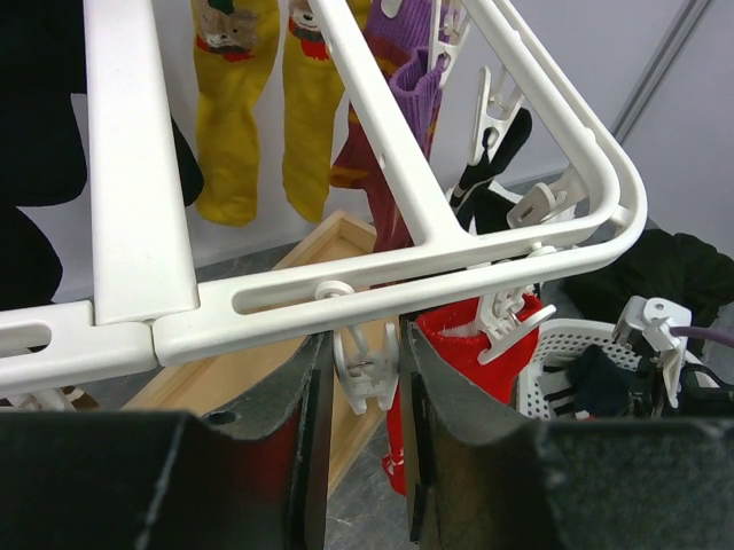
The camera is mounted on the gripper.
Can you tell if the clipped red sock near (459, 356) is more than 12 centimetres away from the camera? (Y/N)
Y
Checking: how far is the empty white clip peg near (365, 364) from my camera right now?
14.8 centimetres
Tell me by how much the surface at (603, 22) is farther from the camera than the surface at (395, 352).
51.7 centimetres
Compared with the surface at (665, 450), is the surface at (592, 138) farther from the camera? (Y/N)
Y
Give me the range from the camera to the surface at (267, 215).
67.5 centimetres
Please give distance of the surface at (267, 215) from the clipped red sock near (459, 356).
52.8 centimetres
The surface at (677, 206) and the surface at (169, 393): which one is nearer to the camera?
the surface at (169, 393)
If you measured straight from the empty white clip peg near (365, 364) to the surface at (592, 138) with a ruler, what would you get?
12.8 centimetres
